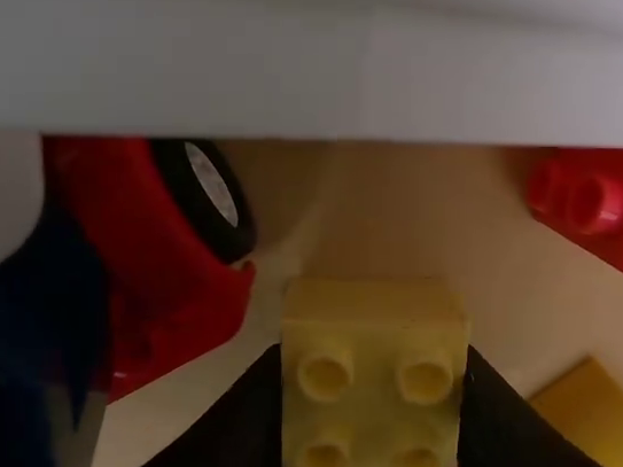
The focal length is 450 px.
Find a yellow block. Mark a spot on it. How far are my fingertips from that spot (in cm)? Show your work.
Where the fingertips would meet: at (367, 368), depth ~ 9.5 cm
Yellow block: at (375, 367), depth ~ 7.9 cm
Forward = object depth - fingertip depth = 7.9 - 9.5 = -1.6 cm
Right of the fingertips ~ 0.1 cm
Down from the fingertips ~ -0.6 cm
Straight-line distance = sqrt(forward**2 + right**2 + down**2) = sqrt((-1.6)**2 + 0.1**2 + (-0.6)**2) = 1.7 cm
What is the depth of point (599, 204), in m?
0.064
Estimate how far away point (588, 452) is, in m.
0.085
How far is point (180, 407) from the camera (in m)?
0.100
